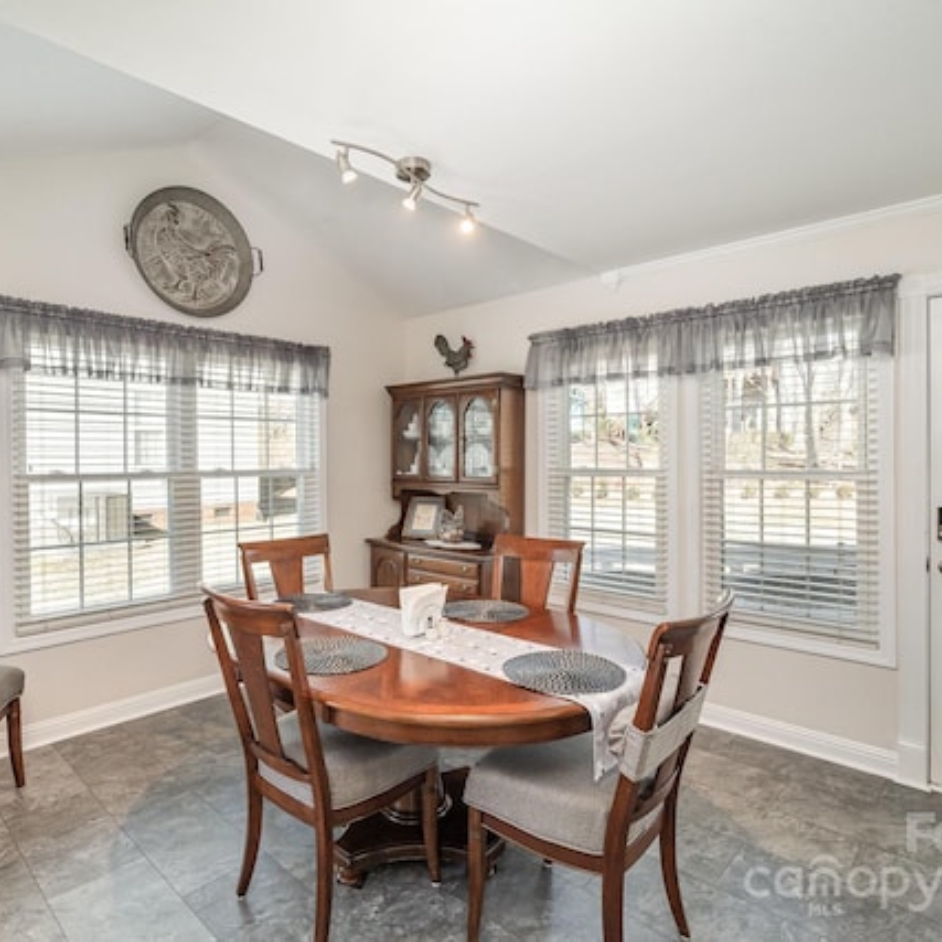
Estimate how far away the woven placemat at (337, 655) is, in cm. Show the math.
Endpoints: (272, 657), (387, 654)
Real size ~ 36.8 cm
Size in pixels = sqrt((387 - 272)**2 + (657 - 654)**2) = 115 px
Focal length ~ 650 px
Depth = focal length * real size / size in pixels = 650 * 36.8 / 115 = 208.0 cm
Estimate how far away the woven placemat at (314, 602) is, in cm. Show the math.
Endpoints: (275, 601), (351, 598)
Real size ~ 32.6 cm
Size in pixels = sqrt((351 - 275)**2 + (601 - 598)**2) = 76 px
Depth = focal length * real size / size in pixels = 650 * 32.6 / 76 = 278.8 cm
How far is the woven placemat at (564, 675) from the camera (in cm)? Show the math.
Endpoints: (502, 672), (625, 672)
Real size ~ 36.4 cm
Size in pixels = 625 - 502 = 123 px
Depth = focal length * real size / size in pixels = 650 * 36.4 / 123 = 192.4 cm
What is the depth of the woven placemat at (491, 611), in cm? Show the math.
Endpoints: (443, 611), (528, 611)
Real size ~ 34.4 cm
Size in pixels = 528 - 443 = 85 px
Depth = focal length * real size / size in pixels = 650 * 34.4 / 85 = 263.1 cm
